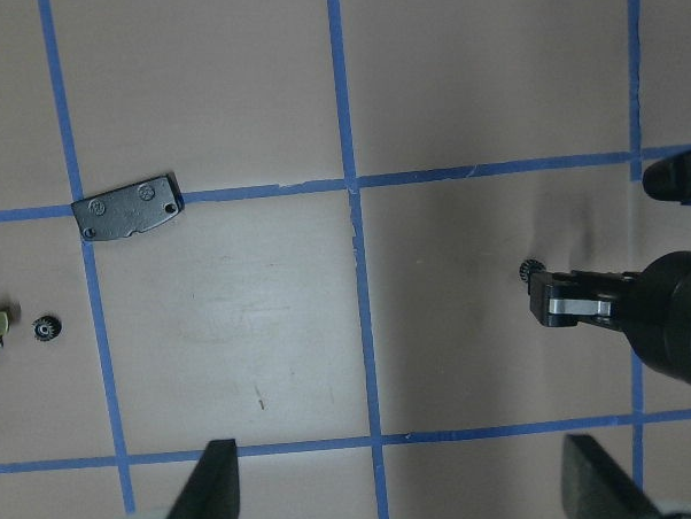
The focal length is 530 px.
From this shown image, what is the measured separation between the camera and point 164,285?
0.480 meters

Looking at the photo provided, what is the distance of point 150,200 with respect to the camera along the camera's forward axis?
1.505 feet

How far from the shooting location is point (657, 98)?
43.9 centimetres

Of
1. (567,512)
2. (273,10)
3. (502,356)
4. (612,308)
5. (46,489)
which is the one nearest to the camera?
(567,512)

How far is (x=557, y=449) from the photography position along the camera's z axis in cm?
49.2

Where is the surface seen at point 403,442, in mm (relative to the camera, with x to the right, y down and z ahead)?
(54, 171, 497)

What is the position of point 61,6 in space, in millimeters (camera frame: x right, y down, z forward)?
(-236, -210, 444)

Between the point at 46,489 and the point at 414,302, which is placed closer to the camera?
the point at 414,302

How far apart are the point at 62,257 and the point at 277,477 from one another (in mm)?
281

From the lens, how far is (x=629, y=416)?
48.5 cm

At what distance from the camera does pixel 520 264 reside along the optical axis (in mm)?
466

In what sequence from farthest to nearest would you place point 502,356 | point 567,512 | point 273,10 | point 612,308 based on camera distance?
point 502,356 > point 273,10 > point 612,308 > point 567,512

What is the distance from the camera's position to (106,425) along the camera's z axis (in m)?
0.504

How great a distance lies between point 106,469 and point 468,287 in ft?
1.253

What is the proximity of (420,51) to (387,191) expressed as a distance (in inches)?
4.66

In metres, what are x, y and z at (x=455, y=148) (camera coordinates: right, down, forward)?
(0.094, -0.095, 0.452)

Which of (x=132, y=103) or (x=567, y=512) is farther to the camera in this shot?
(x=132, y=103)

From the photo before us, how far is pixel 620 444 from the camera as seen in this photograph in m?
0.489

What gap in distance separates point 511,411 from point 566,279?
0.194 m

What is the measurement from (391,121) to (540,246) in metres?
0.169

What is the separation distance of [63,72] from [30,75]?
0.029 metres

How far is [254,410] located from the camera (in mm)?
497

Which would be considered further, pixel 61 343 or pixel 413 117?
pixel 61 343
